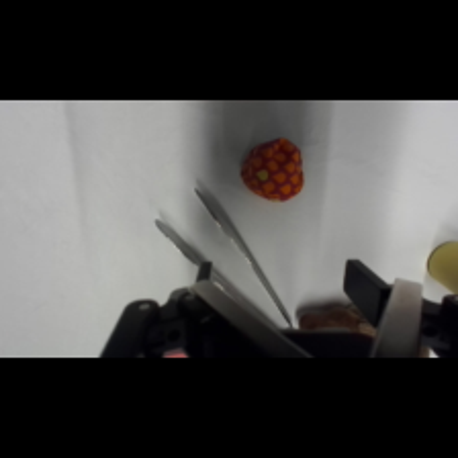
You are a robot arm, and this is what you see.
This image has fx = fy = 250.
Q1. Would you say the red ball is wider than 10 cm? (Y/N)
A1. N

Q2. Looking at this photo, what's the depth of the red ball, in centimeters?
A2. Depth: 24.6 cm.

